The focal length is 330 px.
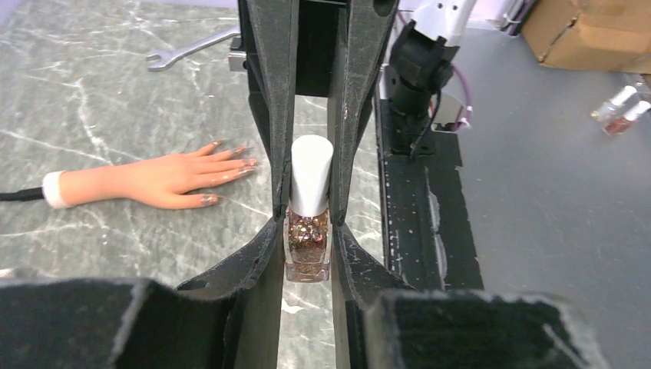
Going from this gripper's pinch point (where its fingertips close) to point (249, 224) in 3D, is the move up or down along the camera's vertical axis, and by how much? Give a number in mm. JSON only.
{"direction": "down", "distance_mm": 34}

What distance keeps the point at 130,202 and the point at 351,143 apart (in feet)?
1.425

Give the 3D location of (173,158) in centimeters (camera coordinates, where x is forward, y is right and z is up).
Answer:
(45.7, -21.0, 3.9)

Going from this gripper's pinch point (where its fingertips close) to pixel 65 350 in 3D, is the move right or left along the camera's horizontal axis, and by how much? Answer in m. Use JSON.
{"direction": "left", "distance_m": 0.018}

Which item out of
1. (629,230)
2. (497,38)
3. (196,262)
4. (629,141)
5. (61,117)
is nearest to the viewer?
(196,262)

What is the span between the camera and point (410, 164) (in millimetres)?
510

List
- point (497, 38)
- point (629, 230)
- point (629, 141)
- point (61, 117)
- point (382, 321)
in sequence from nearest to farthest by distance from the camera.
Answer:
point (382, 321)
point (629, 230)
point (61, 117)
point (629, 141)
point (497, 38)

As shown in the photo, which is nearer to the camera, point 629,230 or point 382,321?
point 382,321

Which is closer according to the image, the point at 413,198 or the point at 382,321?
the point at 382,321

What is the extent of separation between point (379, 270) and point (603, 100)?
0.758m

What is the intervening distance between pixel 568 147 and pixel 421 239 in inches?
12.86

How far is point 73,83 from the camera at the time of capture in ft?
1.830

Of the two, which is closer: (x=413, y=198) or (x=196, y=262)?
(x=196, y=262)

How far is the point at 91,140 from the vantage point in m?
0.501

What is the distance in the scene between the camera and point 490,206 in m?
0.483

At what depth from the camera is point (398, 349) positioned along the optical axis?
3.3cm

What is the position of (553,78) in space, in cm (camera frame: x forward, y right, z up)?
(64.0, 44.8, 21.2)

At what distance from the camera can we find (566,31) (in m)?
0.591

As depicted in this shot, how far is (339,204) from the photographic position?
125 mm

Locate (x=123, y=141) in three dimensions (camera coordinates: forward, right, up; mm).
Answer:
(504, -308, 70)

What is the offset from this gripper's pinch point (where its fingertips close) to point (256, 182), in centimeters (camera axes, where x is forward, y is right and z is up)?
(33.3, -9.2, 2.3)

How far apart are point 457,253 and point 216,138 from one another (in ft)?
1.283

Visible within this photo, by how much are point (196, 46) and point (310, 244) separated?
61.4 cm

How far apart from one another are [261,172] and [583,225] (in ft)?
1.562

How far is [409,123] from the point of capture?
536 mm

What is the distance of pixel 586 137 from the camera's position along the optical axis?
22.28 inches

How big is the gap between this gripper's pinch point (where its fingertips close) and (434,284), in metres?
0.323
